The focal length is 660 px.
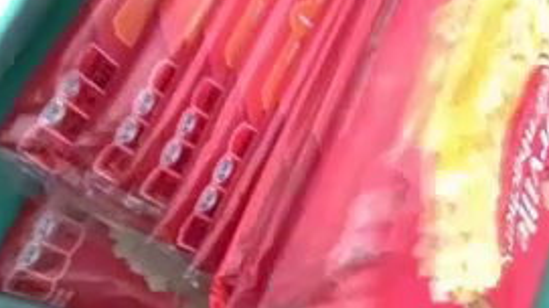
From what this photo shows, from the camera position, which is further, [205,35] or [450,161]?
[205,35]

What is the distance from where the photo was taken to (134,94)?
213mm

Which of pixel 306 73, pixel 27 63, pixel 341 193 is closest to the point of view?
pixel 341 193

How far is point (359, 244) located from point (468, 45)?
6.2 cm

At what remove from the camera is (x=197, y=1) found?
8.72 inches

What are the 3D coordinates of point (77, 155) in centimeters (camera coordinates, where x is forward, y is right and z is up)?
(20.9, -5.6, -0.1)

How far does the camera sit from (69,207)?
0.763 ft

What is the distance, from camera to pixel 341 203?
6.32 inches

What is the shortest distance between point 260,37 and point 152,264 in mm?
88

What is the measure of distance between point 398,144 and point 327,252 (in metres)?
0.033

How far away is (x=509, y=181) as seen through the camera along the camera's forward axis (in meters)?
0.181

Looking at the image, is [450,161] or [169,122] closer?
[450,161]

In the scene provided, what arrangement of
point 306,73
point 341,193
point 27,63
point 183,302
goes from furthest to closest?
point 183,302, point 27,63, point 306,73, point 341,193

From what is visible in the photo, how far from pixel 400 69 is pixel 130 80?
0.086 meters

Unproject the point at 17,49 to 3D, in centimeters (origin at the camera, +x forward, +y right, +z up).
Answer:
(21.4, -7.3, 2.9)

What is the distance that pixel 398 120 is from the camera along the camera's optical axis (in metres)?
0.165

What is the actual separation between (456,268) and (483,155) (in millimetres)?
32

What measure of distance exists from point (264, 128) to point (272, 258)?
0.049 m

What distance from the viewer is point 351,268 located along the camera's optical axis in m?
0.157

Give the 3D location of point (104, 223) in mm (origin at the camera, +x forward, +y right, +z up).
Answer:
(238, -57, -25)

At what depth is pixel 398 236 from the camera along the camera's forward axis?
0.161 m

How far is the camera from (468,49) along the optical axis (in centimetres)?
17.5

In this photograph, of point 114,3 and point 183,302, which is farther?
point 183,302
